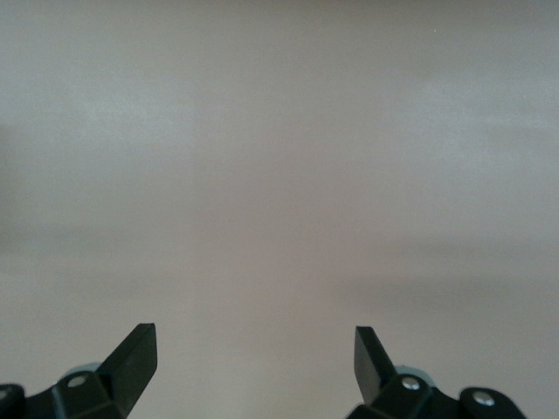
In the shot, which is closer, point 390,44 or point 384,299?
point 390,44

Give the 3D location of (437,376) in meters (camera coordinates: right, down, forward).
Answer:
(0.267, 0.285, 0.576)

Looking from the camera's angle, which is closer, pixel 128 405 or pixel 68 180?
pixel 128 405

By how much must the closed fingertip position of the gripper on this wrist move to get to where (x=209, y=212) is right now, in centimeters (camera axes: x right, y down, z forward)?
(-10.7, -5.7, 38.5)

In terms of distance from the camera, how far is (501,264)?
1.795 feet

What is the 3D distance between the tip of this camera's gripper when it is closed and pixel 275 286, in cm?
40.4

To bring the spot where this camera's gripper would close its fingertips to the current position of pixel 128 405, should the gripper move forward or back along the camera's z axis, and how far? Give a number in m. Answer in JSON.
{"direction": "back", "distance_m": 0.043}

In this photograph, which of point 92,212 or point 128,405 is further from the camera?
point 92,212

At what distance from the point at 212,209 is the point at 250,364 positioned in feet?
0.907

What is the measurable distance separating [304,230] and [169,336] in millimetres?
295

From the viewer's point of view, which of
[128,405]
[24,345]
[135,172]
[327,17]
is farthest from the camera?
[24,345]

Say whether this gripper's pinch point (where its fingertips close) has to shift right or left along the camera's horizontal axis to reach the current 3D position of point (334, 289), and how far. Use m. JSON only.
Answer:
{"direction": "right", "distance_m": 0.099}

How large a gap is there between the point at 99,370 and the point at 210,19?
0.529m

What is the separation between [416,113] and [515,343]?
16.53 inches

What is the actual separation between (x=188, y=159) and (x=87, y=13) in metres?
0.268

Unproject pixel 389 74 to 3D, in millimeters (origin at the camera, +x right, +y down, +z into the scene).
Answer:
(166, -209, 515)

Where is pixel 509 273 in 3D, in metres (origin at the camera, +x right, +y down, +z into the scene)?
(0.374, 0.103, 0.549)

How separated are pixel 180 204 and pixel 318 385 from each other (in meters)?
0.389

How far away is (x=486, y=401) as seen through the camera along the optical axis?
0.093 metres

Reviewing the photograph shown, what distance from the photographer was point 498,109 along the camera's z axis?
1.696 feet

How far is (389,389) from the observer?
0.104 meters

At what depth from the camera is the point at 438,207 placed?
0.538 metres

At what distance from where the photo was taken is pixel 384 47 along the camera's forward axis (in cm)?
51.0

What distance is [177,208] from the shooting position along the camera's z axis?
549mm

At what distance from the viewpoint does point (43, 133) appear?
53.8cm

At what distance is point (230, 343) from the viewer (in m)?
0.577

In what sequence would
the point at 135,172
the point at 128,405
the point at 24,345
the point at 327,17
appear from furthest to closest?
the point at 24,345, the point at 135,172, the point at 327,17, the point at 128,405
